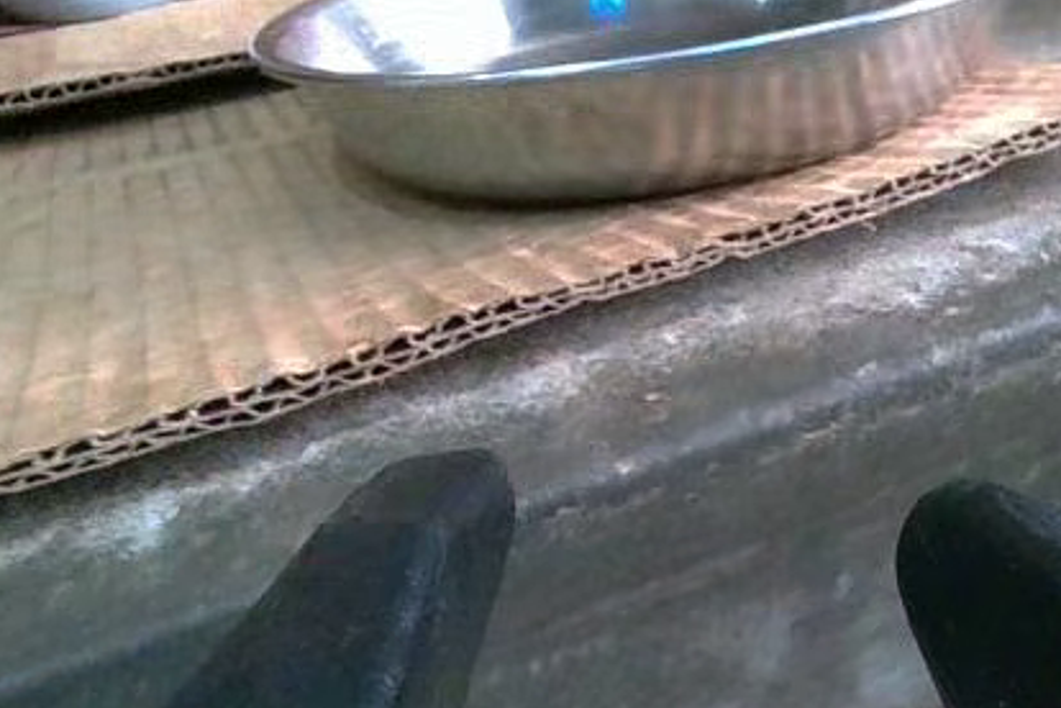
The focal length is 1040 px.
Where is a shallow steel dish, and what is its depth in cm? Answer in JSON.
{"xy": [644, 80], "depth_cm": 16.0}
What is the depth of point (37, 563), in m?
0.123
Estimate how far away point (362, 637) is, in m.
0.067
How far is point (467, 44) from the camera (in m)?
0.272
